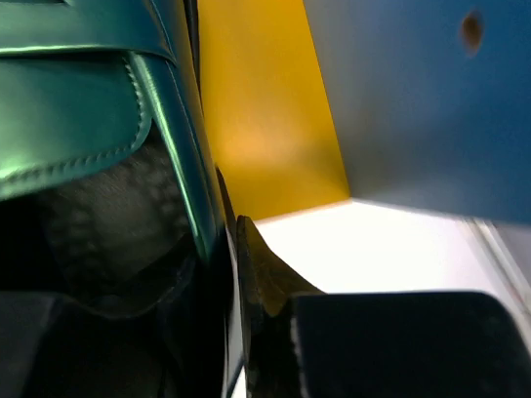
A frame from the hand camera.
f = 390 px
how far is the hand from the yellow board at [255, 86] at the finger tips
Answer in centimeters. 8.4 cm
